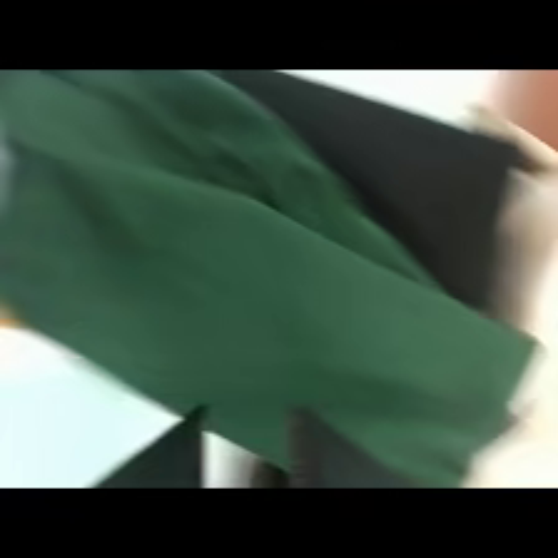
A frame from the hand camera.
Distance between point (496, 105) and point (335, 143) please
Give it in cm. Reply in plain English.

Just about 12.5 cm.

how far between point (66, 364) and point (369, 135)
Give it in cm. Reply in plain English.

Roughly 28.1 cm.

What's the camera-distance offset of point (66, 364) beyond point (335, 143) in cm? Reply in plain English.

Estimated 10.5 cm.

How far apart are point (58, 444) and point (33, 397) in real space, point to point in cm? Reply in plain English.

I'd say 4.6 cm.

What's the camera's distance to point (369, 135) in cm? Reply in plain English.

It's roughly 33.8 cm from the lens.

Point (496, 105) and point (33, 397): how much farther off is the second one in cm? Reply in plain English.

Roughly 7.2 cm.

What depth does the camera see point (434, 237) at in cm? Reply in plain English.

It's about 34.5 cm away.

